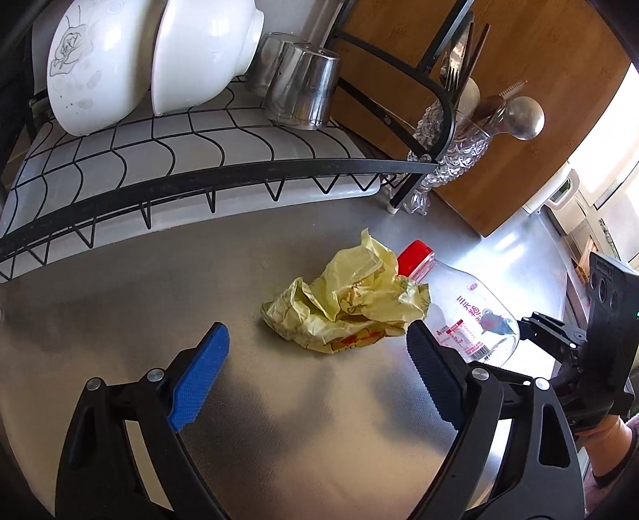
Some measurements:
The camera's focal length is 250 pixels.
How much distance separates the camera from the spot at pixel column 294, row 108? approx. 19.5 centimetres
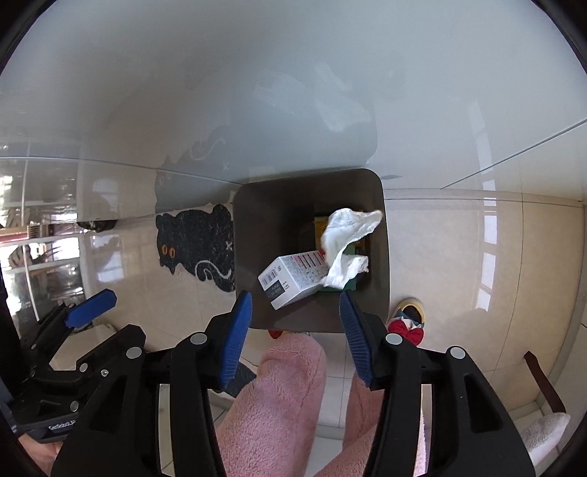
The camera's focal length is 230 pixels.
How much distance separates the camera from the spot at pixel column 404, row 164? approx. 25.2 centimetres
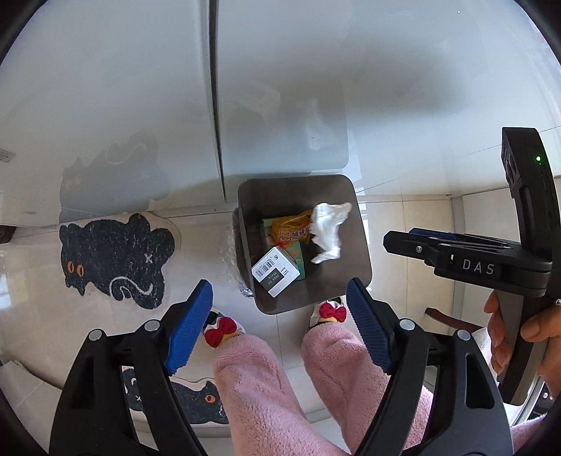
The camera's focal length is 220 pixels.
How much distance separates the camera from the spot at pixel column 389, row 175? approx. 40.4 centimetres
